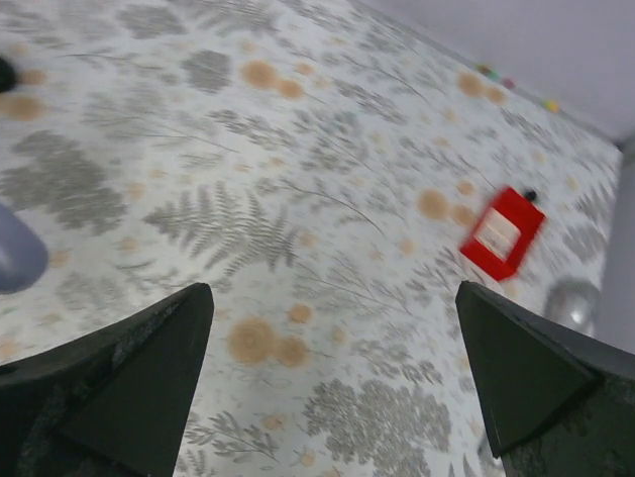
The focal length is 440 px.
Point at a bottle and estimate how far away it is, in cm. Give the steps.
Pixel: (497, 244)
Edges: (483, 215), (529, 244)
Size in pixels = √((529 - 483)² + (244 - 215)²) = 54 px
Physical size ≈ 6.3 cm
Distance = focal length × physical size / size in pixels = 440 × 6.3 / 54 = 51.3 cm
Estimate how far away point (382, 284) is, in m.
0.48
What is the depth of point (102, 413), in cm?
8.1
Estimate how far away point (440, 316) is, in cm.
48.6
